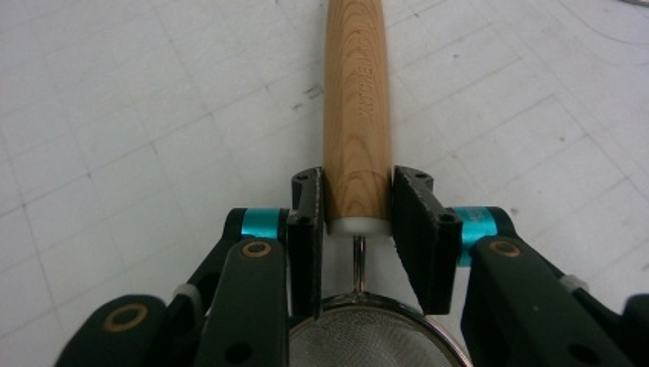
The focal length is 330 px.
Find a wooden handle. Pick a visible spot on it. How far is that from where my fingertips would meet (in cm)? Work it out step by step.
Where the fingertips would meet: pixel (350, 202), depth ≈ 11.2 cm
Wooden handle: pixel (357, 103), depth ≈ 9.5 cm
Forward = object depth - fingertip depth = 9.5 - 11.2 = -1.7 cm
Right of the fingertips ≈ 0.1 cm
Down from the fingertips ≈ -2.9 cm
Distance = √(forward² + right² + down²) = √((-1.7)² + 0.1² + (-2.9)²) = 3.4 cm
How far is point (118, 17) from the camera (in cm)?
14.3
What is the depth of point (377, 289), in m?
0.109
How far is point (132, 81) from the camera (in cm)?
13.4
